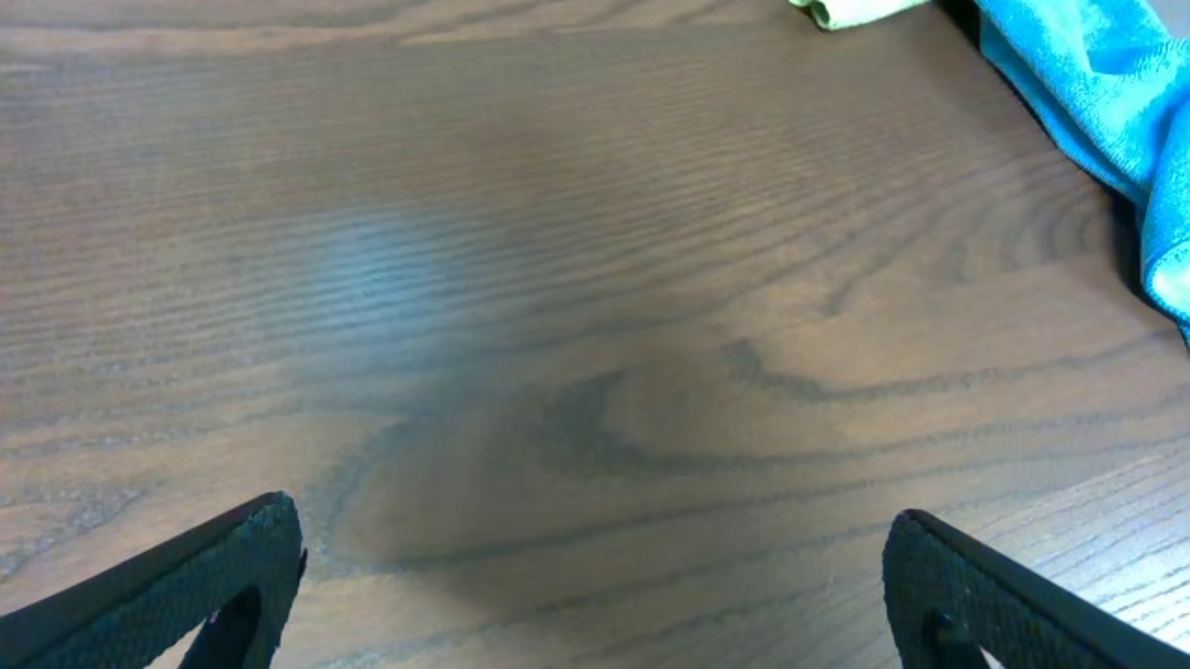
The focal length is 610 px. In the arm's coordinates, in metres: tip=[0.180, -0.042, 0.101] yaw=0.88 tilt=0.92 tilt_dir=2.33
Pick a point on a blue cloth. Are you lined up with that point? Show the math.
Blue cloth: pixel (1092, 62)
Where the gripper would land if lowered straight down: (534, 598)
Gap right in the image: about 0.287 m
Gap up in the image: about 0.272 m
Image right, in the arm's axes = (cos(yaw), sin(yaw)) = (cos(0.88), sin(0.88)) = (0.637, 0.771)
Image up, in the arm's axes = (-sin(yaw), cos(yaw)) = (-0.771, 0.637)
Move = gap right * image right + gap up * image up = 0.287 * (0.637, 0.771) + 0.272 * (-0.771, 0.637) = (-0.027, 0.395) m
New position = tip + move = (0.180, -0.042) + (-0.027, 0.395) = (0.153, 0.353) m
Length of the move = sqrt((-0.027)^2 + 0.395^2) = 0.396 m
Lined up (within 0.02 m)? 0.396 >= 0.02, so no
